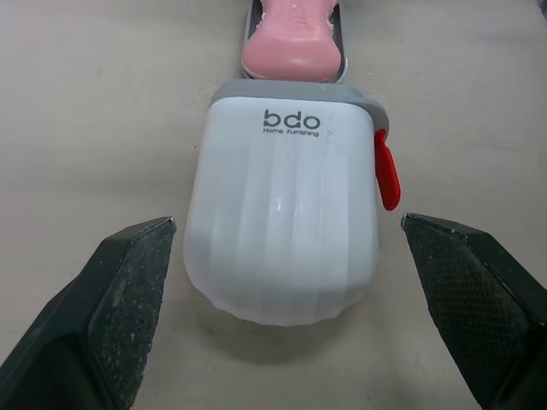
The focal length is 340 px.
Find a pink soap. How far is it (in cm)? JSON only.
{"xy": [291, 46], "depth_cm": 15.4}
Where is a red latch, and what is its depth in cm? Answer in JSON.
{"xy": [386, 172], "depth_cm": 12.3}
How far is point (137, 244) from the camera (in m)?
0.077
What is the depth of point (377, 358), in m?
0.112
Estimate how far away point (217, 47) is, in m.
0.194
